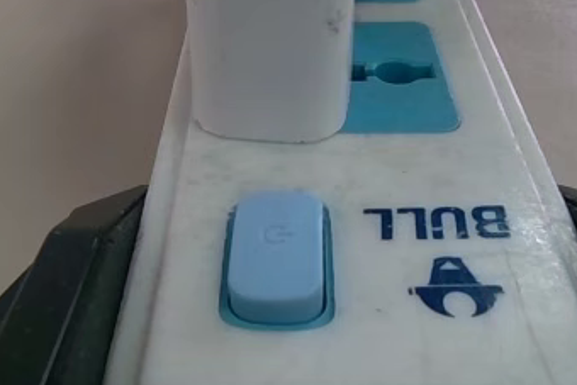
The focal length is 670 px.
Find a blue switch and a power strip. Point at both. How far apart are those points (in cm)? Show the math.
Blue switch: at (277, 262), depth ≈ 8.0 cm
Power strip: at (416, 312), depth ≈ 7.7 cm
Gap in the image plane ≈ 1.7 cm
Depth gap = 8.0 − 7.7 = 0.3 cm
Straight-line distance = √(gap in the image plane² + depth gap²) = √(1.7² + 0.3²) = 1.7 cm
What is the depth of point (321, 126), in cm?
10.1
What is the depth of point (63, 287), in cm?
7.2
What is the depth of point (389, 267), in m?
0.083
